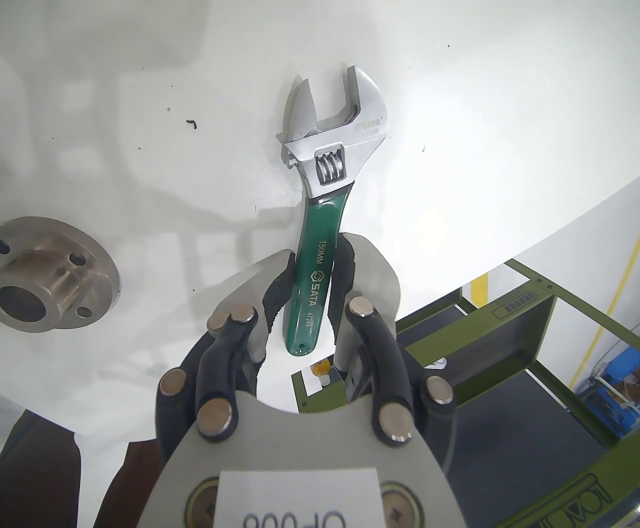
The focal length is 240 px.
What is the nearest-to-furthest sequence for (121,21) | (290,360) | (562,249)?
(121,21), (290,360), (562,249)

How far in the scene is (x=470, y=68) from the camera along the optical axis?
0.102m

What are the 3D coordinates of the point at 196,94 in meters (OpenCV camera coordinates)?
(-0.042, -0.061, 0.087)

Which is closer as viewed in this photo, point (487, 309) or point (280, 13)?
point (280, 13)

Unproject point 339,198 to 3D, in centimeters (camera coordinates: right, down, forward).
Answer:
(1.3, -2.6, 10.6)

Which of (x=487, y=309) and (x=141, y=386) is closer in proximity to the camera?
(x=141, y=386)

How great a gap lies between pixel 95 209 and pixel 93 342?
0.081 metres

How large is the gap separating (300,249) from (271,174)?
36 millimetres

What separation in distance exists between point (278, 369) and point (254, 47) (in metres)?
0.184

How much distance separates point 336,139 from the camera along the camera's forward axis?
0.314ft

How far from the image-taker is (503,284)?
4.219 ft

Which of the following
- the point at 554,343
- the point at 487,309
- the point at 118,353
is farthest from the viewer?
the point at 554,343

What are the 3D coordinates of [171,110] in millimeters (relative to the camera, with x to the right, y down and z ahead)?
(-52, -56, 88)

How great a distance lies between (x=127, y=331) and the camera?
5.21 inches

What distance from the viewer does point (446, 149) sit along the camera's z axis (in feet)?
0.391

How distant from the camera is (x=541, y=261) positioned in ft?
4.214

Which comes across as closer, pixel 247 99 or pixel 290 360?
pixel 247 99

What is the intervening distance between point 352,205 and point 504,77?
98mm

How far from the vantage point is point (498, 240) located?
161 millimetres

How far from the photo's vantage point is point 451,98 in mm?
107

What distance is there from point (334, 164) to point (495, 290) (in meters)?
1.594

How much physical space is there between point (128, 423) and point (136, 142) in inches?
7.77

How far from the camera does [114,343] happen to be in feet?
0.442
